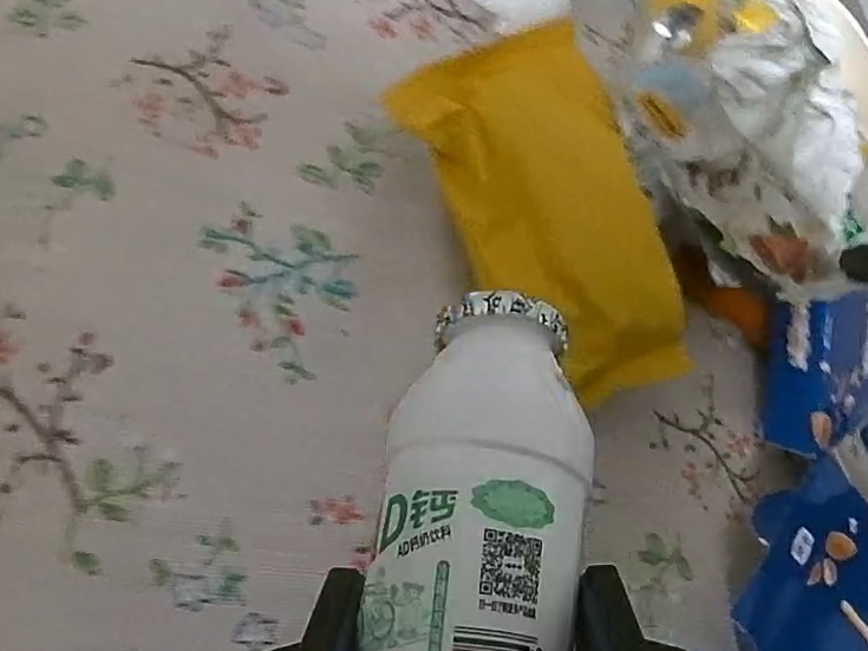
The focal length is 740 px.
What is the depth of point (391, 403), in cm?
20.4
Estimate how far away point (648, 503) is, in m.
0.233
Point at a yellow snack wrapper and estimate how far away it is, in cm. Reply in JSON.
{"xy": [541, 190], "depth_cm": 20.8}
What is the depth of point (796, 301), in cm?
25.7
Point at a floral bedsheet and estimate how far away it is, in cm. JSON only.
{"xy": [167, 269], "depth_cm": 18.8}
